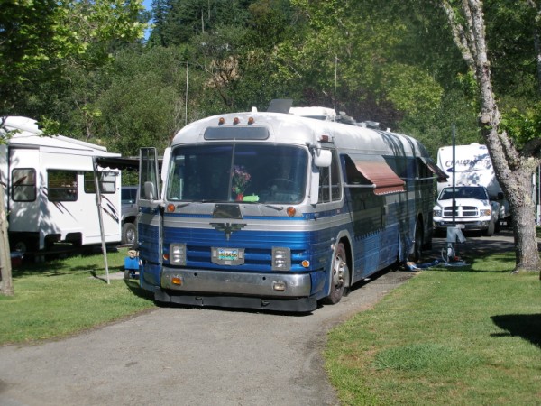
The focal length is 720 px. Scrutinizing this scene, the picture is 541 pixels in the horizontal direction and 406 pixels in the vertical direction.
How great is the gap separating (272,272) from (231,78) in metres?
41.4

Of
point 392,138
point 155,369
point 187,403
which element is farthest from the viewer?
point 392,138

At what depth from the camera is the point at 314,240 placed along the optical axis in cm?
1013

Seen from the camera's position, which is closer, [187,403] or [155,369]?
[187,403]

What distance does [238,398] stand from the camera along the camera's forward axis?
21.2ft

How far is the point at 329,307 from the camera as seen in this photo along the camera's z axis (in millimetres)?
11305

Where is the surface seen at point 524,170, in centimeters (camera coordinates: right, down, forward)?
(506, -64, 1445)

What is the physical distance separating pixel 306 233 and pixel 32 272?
8802 mm

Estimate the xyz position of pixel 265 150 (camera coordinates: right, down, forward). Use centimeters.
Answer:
(-7, -76, 1045)

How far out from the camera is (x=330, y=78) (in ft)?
137

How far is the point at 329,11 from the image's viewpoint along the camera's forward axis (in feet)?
134

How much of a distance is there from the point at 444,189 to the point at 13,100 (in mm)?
18688

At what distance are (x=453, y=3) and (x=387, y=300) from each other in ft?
31.3

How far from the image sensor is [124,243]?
22344 mm

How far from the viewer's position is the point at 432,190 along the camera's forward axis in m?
20.3

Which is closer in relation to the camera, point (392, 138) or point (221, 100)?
point (392, 138)

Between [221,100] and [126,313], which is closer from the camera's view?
[126,313]

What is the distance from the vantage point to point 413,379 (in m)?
6.77

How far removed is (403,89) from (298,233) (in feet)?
100

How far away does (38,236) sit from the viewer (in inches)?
712

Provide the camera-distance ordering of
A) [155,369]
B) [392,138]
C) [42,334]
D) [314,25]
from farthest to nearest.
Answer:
[314,25]
[392,138]
[42,334]
[155,369]

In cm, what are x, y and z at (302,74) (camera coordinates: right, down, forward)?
(196, -787, 4438)

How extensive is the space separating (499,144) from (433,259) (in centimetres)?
531
